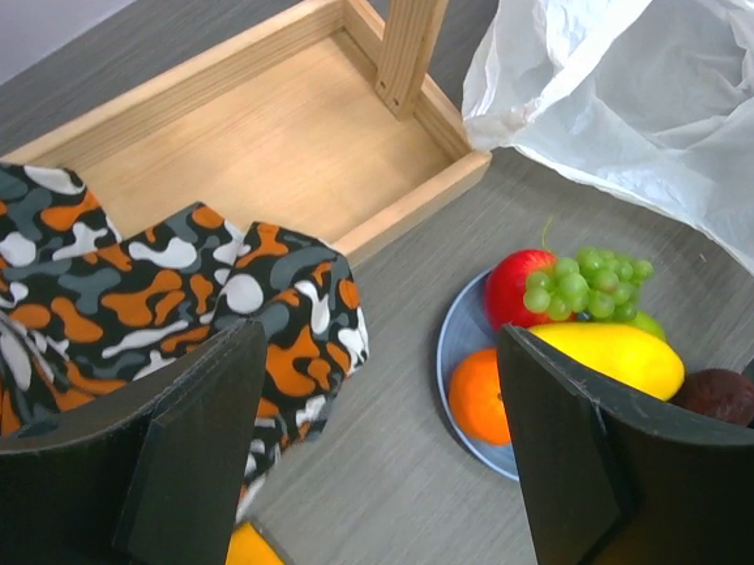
Query: teleop check: sideways distance from claw to the light-blue plate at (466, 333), in centimeters?
Result: right 7.3 cm
Query: How much does the wrist need to advance for the fingertips to be even with the light-blue plate, in centimeters?
Result: approx. 17.2 cm
Query: How far is the red apple at (508, 279) from the end effector fingertips, in centimeters?
Result: approx. 28.3 cm
